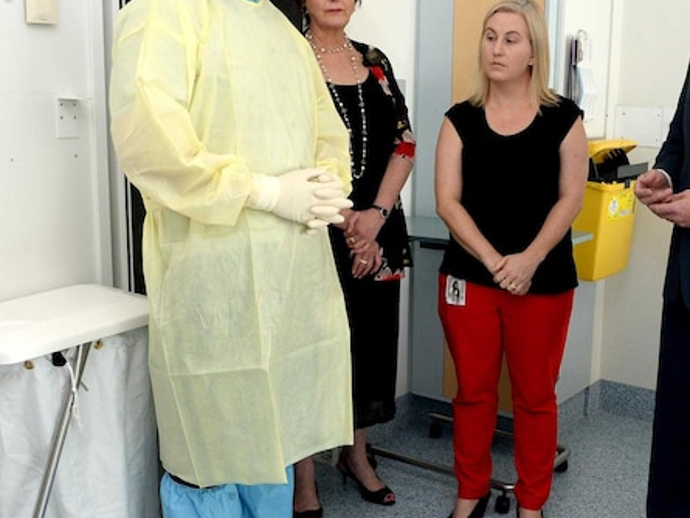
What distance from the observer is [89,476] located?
211cm

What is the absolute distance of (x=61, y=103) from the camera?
233 centimetres

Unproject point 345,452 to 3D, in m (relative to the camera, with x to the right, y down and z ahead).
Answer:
(0.00, 0.63, 3.07)

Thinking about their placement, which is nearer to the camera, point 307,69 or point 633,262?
point 307,69

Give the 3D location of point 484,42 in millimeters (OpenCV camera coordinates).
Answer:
(377, -585, 2488)

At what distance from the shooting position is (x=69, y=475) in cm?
208

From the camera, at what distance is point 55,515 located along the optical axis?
6.97ft

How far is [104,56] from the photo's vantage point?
2.39 metres

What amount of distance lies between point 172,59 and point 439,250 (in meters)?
1.59

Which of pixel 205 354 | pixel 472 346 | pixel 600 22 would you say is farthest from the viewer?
pixel 600 22

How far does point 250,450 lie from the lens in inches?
82.1

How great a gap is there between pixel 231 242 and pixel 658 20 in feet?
7.15

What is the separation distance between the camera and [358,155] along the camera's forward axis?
8.67 feet

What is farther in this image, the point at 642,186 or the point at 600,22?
the point at 600,22

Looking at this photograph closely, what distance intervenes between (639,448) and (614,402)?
401 mm

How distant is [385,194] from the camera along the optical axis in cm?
266

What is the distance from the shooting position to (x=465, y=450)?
2.67m

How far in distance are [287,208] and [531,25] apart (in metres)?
0.92

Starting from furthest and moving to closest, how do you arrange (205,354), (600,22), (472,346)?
(600,22)
(472,346)
(205,354)

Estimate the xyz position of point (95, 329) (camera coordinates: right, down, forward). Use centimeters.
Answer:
(-51, 15, 202)

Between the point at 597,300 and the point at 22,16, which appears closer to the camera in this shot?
the point at 22,16

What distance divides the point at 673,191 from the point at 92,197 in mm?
1466

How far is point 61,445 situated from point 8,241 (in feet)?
1.79
